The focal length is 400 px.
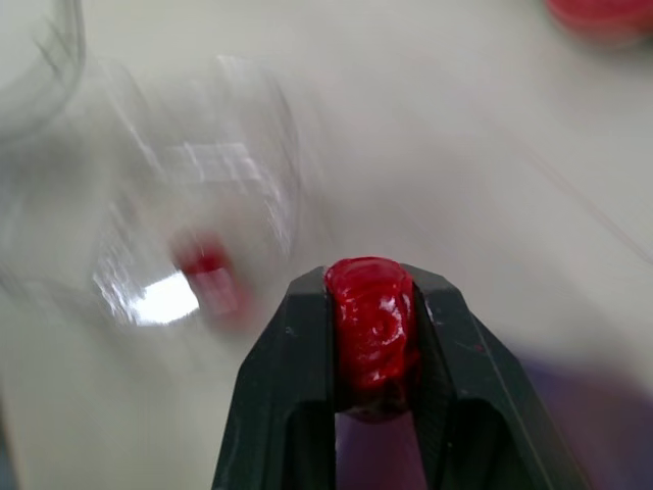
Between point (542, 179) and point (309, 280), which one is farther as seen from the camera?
point (542, 179)

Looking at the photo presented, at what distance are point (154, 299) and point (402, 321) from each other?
0.820 ft

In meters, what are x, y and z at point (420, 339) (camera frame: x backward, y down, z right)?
(-0.071, 0.017, 0.017)

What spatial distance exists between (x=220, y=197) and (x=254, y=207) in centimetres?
3.0

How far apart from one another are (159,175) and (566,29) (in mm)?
426

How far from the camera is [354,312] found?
0.236 feet

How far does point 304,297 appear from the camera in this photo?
2.86 inches

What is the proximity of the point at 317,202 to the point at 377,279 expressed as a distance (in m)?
0.24

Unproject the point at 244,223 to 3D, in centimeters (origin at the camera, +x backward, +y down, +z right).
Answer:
(-30.7, -1.8, -6.2)

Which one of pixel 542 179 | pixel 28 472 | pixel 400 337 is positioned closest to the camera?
pixel 400 337

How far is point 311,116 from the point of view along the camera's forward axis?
35.7 cm

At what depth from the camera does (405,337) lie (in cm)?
6.9

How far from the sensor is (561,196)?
307 mm

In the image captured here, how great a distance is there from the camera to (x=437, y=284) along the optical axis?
0.08 metres

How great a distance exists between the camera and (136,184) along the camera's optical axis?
0.33m

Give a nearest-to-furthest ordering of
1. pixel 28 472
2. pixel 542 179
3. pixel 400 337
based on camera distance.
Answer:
pixel 400 337 < pixel 28 472 < pixel 542 179

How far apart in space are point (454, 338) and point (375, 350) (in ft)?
0.04

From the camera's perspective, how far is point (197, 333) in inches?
10.48

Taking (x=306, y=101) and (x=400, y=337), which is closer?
(x=400, y=337)

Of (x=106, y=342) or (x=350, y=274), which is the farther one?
(x=106, y=342)

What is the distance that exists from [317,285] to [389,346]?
0.02 meters

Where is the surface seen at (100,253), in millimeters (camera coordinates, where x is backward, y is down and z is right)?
(-304, 6, -171)

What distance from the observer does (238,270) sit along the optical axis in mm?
287
